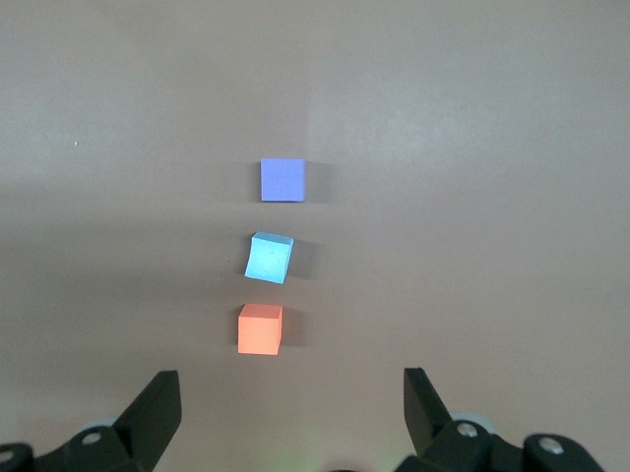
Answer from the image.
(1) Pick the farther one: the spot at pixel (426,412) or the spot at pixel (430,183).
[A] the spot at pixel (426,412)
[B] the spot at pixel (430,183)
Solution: [B] the spot at pixel (430,183)
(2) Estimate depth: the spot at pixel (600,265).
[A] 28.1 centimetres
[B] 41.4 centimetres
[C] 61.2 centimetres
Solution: [C] 61.2 centimetres
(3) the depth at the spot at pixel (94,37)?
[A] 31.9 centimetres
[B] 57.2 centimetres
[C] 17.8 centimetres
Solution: [B] 57.2 centimetres
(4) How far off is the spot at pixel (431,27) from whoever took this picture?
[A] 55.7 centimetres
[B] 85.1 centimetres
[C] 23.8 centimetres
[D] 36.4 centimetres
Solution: [A] 55.7 centimetres
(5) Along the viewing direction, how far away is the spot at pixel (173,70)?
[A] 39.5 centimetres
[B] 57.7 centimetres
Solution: [B] 57.7 centimetres
